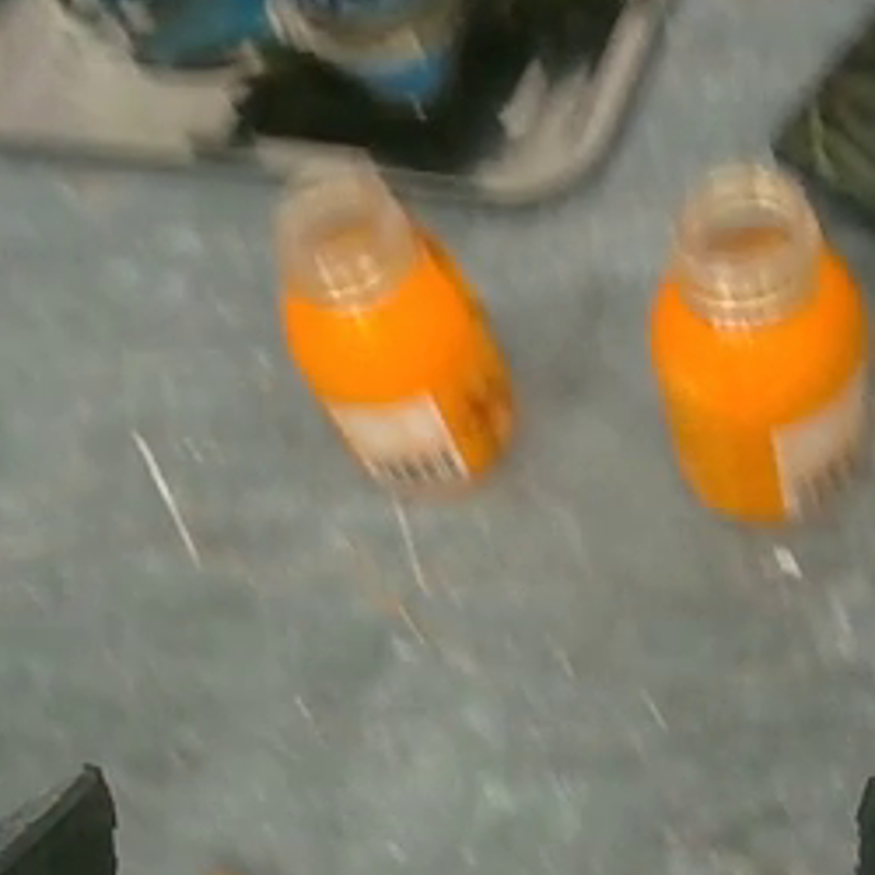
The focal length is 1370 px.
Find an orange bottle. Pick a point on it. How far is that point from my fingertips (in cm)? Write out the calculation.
Where the fingertips would meet: pixel (486, 813), depth: about 14.9 cm
Orange bottle: pixel (757, 320), depth: about 37.5 cm
Ahead = object depth - fingertip depth = 37.5 - 14.9 = 22.6 cm
Right of the fingertips: about 7.1 cm
Down from the fingertips: about -10.3 cm
Distance = sqrt(ahead^2 + right^2 + down^2) = sqrt(22.6^2 + 7.1^2 + (-10.3)^2) = 25.8 cm
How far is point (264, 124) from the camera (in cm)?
58.4
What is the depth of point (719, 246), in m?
0.378
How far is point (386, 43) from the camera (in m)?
0.567
